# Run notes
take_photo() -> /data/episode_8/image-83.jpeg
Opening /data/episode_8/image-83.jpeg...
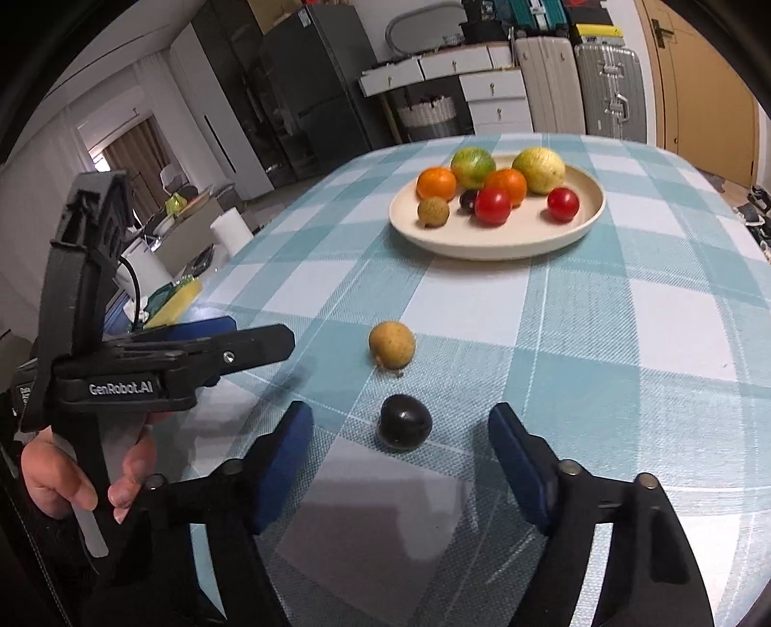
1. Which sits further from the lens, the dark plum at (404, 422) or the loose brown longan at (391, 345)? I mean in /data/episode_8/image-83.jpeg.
It would be the loose brown longan.
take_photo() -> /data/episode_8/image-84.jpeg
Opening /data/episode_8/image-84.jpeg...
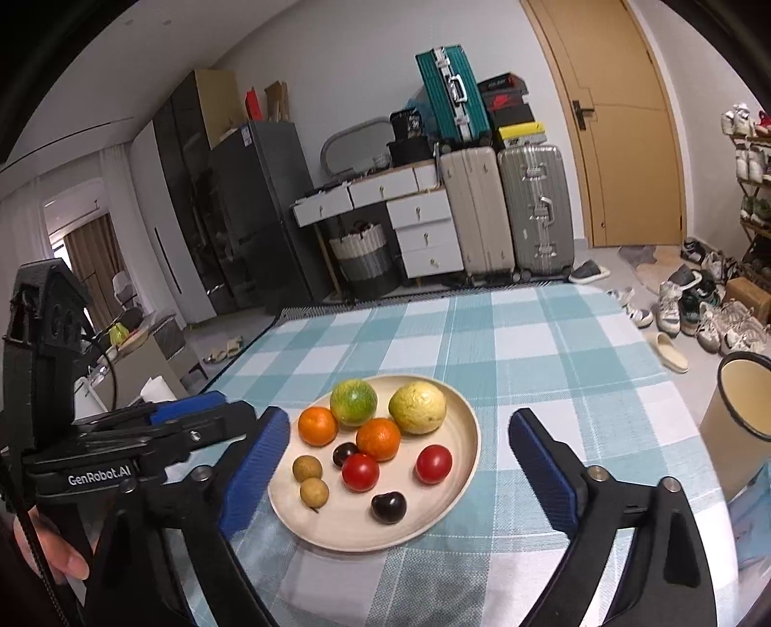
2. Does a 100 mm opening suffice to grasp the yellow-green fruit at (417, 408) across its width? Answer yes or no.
Yes
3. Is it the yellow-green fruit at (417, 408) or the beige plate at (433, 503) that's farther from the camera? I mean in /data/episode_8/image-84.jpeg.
The yellow-green fruit is further.
